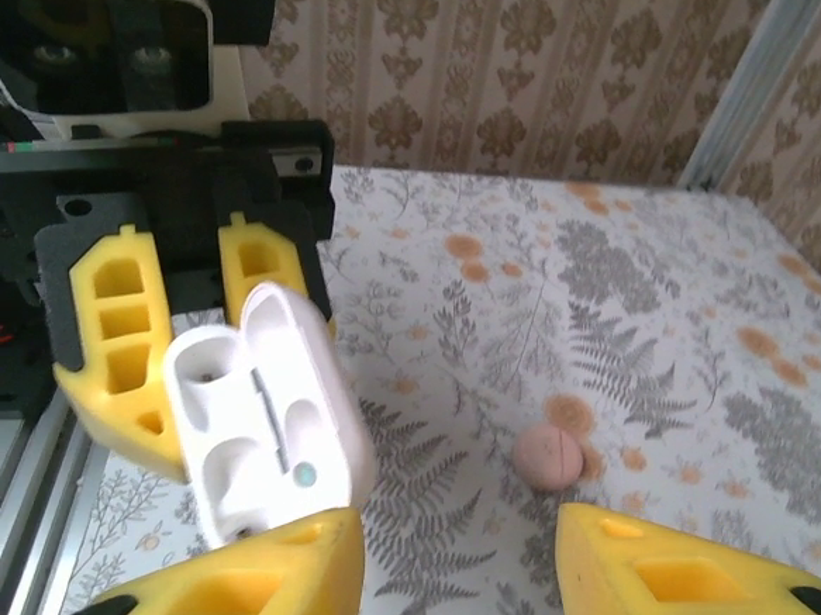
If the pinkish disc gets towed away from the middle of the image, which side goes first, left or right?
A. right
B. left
A
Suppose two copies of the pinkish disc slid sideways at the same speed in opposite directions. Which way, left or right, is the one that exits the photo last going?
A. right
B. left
B
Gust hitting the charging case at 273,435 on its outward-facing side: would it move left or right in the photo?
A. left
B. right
B
